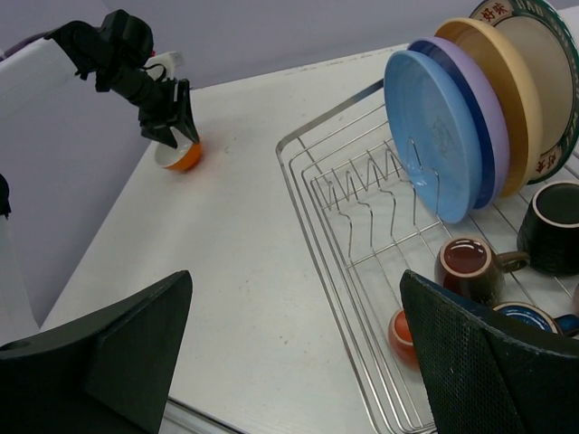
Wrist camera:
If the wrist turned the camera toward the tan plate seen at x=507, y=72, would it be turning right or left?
right
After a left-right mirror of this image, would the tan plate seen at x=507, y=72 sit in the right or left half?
left
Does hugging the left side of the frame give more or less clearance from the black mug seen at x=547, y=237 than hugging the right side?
more
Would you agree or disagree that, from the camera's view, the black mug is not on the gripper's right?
disagree
